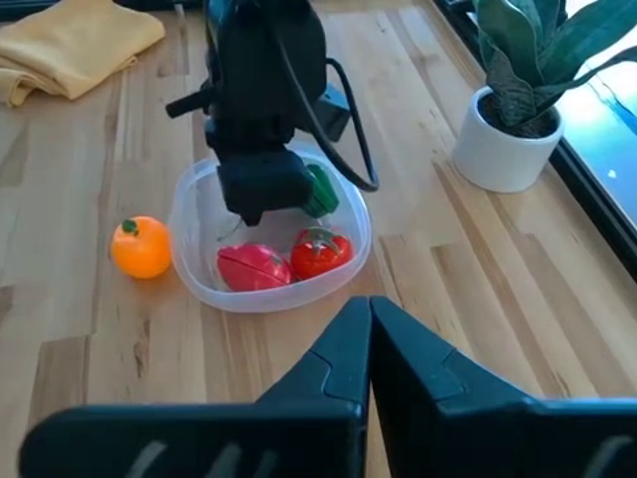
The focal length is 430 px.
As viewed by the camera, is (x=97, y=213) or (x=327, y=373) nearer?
(x=327, y=373)

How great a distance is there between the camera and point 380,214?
452mm

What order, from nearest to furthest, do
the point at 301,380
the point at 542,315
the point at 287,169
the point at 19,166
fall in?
the point at 301,380
the point at 287,169
the point at 542,315
the point at 19,166

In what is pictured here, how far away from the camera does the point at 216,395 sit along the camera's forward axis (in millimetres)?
342

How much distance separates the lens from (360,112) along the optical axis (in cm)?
54.7

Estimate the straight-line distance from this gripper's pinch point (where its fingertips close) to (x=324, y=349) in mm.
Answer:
36

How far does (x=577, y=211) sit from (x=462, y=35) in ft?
1.142

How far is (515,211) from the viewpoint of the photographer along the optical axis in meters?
0.462

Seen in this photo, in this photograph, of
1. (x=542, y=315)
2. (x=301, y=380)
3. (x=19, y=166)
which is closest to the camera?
(x=301, y=380)

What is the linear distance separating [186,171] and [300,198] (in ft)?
0.683

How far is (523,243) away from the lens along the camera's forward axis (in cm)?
43.7

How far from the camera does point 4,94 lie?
1.717 ft

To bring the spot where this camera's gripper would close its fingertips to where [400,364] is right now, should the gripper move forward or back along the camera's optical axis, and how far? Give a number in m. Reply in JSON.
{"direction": "back", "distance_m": 0.036}

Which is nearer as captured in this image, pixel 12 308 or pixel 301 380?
pixel 301 380

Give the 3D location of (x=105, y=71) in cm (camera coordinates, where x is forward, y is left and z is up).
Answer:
(56.5, 27.8, 21.9)

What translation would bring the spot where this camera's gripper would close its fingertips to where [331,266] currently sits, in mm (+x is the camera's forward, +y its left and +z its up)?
(269, 2, -5)

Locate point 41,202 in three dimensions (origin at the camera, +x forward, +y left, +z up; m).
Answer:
(0.450, 0.288, 0.038)

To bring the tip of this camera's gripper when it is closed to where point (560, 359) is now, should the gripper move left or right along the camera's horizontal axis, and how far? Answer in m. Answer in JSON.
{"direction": "right", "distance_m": 0.197}

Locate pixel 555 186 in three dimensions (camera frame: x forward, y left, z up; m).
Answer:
(0.482, -0.270, 0.060)

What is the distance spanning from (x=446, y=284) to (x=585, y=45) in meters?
0.247

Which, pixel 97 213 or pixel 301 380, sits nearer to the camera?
pixel 301 380

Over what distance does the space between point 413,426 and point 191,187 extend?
1.429 feet

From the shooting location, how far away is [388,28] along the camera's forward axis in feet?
2.183

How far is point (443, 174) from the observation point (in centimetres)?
48.9

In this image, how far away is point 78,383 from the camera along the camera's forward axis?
34.5cm

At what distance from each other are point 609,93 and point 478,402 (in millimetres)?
2224

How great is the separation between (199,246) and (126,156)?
156 mm
